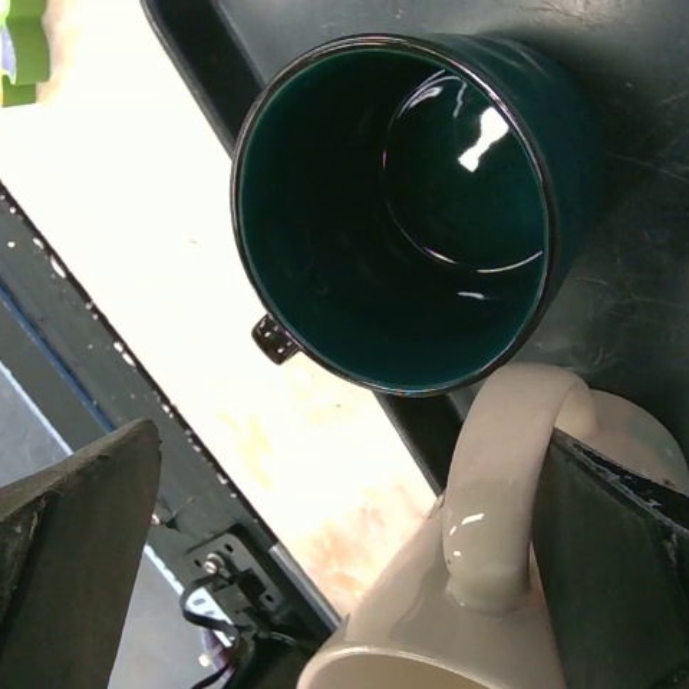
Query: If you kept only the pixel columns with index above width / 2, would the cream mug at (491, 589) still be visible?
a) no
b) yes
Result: b) yes
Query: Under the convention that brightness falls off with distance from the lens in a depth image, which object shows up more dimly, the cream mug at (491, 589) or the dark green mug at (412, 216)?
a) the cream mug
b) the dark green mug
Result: b) the dark green mug
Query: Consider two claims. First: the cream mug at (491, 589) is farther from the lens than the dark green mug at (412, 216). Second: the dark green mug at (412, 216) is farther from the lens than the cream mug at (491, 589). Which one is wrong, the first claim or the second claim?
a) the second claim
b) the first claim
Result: b) the first claim
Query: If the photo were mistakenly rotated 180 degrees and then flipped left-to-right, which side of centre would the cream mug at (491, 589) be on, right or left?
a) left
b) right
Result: b) right
